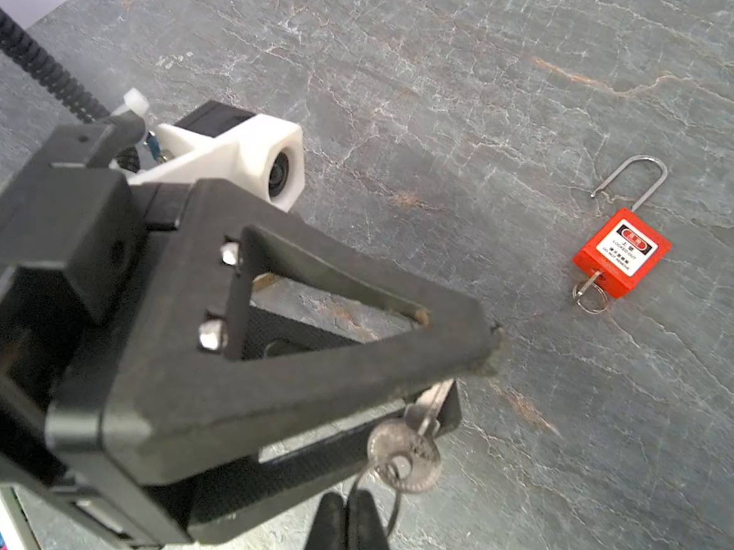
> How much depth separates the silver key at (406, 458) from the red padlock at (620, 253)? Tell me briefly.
Looks like 182 millimeters.
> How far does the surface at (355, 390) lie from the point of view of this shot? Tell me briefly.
84 millimeters from the camera.
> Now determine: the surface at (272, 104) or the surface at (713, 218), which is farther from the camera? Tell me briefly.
The surface at (272, 104).
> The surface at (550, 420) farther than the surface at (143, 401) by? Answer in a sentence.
That's about 214 millimeters.
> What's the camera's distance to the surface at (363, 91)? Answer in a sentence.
Its depth is about 372 millimeters.
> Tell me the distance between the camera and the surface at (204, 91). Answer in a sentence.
I'd estimate 382 millimeters.
